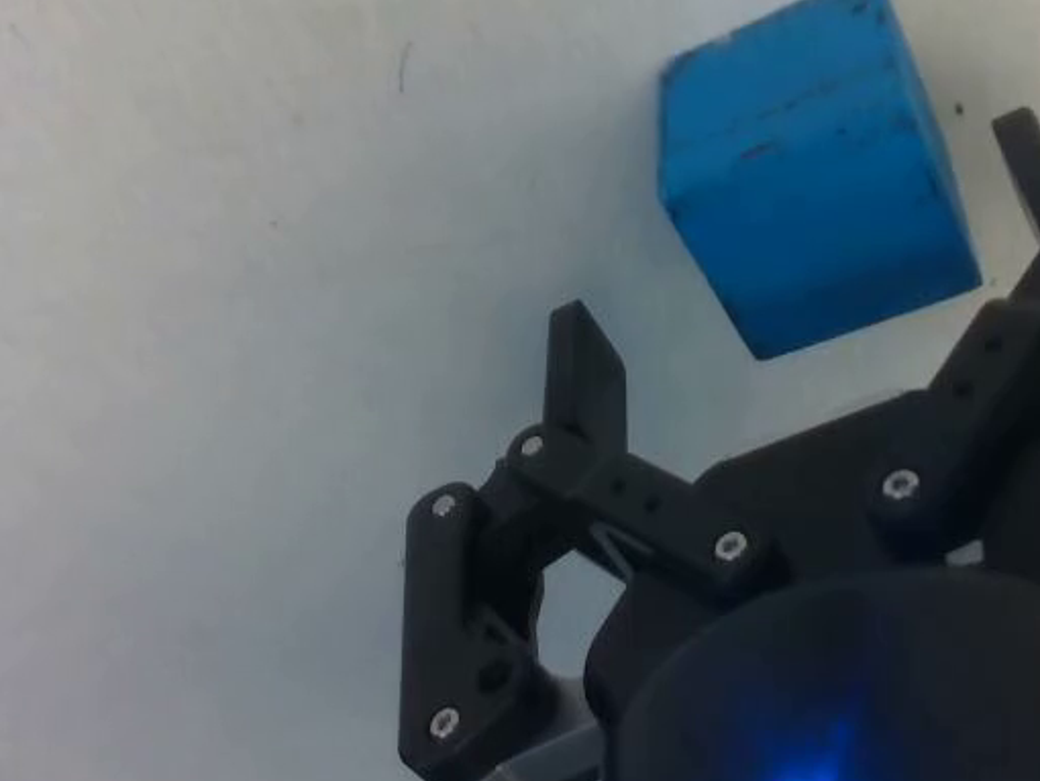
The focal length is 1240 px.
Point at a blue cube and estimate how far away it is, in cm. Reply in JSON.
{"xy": [818, 164], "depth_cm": 22.8}
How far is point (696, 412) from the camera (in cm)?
34.4
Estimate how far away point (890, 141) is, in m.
0.224
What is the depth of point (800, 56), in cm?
24.3
